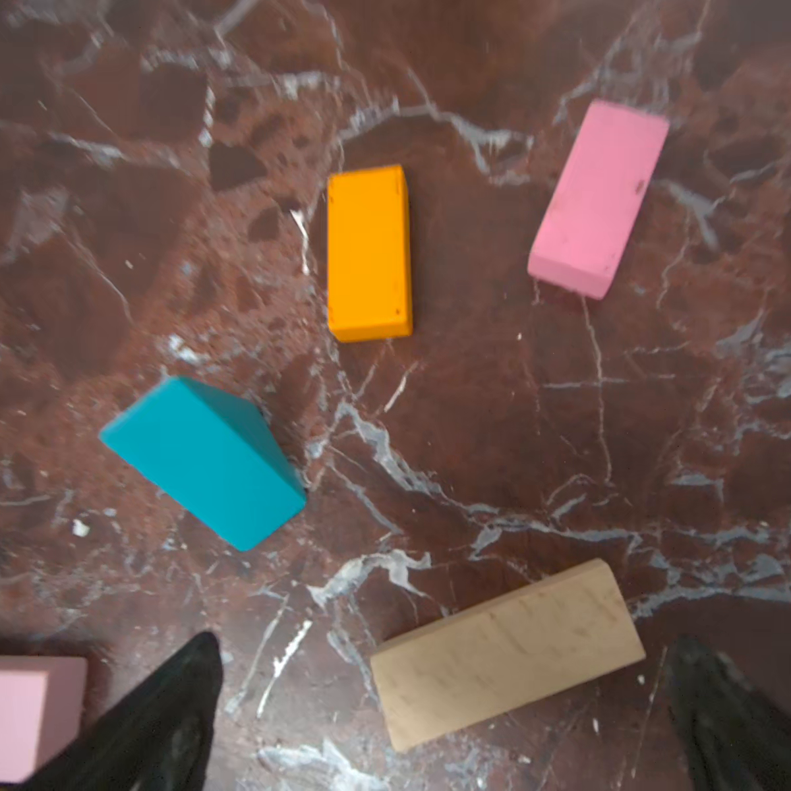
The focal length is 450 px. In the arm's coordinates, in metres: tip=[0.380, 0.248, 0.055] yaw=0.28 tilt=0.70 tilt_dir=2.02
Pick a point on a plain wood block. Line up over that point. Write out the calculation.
Plain wood block: pixel (488, 660)
Where the gripper would land: (457, 602)
Gap right in the picture ≈ 0.010 m
Gap up in the picture ≈ -0.012 m
Picture right, in the arm's axes = (cos(yaw), sin(yaw)) = (cos(0.28), sin(0.28)) = (0.961, 0.276)
Picture up, in the arm's axes = (-sin(yaw), cos(yaw)) = (-0.276, 0.961)
Move = gap right · picture right + gap up · picture up = 0.010 · (0.961, 0.276) + (-0.012) · (-0.276, 0.961) = (0.013, -0.009) m
Target = tip + move = (0.380, 0.248) + (0.013, -0.009) = (0.393, 0.239) m
Length of the move = √(0.013² + (-0.009)²) = 0.016 m
Lined up before moving (within 0.02 m)? 0.016 < 0.02, so yes
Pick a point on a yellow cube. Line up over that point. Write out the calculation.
Yellow cube: pixel (370, 240)
Where the gripper would land: (457, 602)
Gap right in the picture ≈ -0.028 m
Gap up in the picture ≈ 0.115 m
Picture right, in the arm's axes = (cos(yaw), sin(yaw)) = (cos(0.28), sin(0.28)) = (0.961, 0.276)
Picture up, in the arm's axes = (-sin(yaw), cos(yaw)) = (-0.276, 0.961)
Move = gap right · picture right + gap up · picture up = -0.028 · (0.961, 0.276) + 0.115 · (-0.276, 0.961) = (-0.059, 0.103) m
Target = tip + move = (0.380, 0.248) + (-0.059, 0.103) = (0.321, 0.351) m
Length of the move = √((-0.059)² + 0.103²) = 0.119 m
Lined up before moving (within 0.02 m)? 0.119 ≥ 0.02, so no
